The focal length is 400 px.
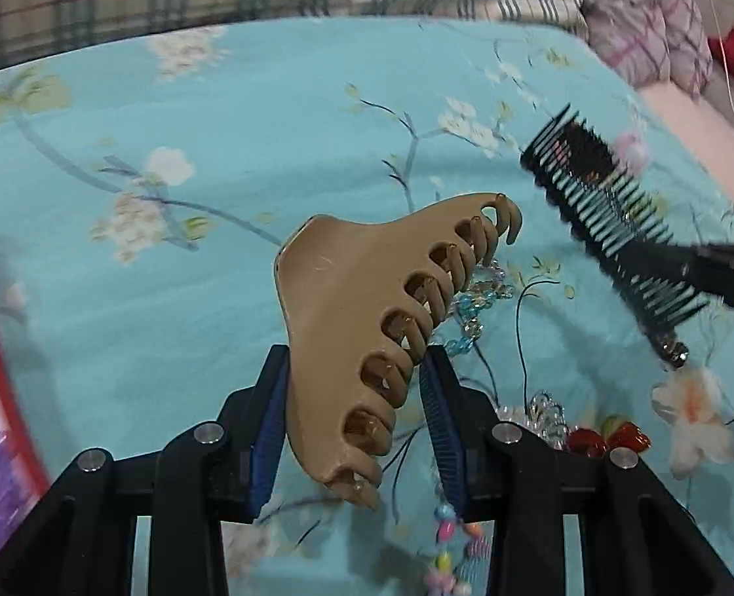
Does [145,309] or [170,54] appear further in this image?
[170,54]

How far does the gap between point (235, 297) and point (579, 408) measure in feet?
0.69

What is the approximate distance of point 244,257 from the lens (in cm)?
22.0

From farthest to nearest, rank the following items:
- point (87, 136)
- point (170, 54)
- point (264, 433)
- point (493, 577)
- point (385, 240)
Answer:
point (170, 54), point (87, 136), point (385, 240), point (264, 433), point (493, 577)

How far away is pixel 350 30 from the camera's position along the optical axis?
310 mm

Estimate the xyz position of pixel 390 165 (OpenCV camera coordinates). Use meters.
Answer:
(0.016, -0.088, 0.259)

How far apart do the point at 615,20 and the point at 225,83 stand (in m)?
0.66

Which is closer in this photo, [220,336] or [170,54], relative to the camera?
[220,336]

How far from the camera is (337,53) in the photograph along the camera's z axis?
0.29 meters

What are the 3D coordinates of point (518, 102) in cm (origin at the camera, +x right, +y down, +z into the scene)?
(14.5, -17.9, 32.7)

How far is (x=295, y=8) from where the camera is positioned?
0.30 metres

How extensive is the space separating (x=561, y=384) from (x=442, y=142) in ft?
0.62

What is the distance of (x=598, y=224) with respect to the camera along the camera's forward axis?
181 millimetres

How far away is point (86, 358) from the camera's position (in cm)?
17.0

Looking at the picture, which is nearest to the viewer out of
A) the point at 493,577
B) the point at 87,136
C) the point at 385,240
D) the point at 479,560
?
the point at 493,577

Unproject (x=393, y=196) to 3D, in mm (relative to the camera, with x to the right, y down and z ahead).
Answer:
(17, -65, 253)

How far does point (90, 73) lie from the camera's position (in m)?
0.20

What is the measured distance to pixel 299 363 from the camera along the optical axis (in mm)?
109

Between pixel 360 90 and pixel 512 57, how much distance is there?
0.721 feet

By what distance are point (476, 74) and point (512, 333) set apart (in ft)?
0.82

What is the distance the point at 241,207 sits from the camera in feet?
0.74

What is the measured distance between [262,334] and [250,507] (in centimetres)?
14.3

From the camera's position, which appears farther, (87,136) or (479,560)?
(87,136)
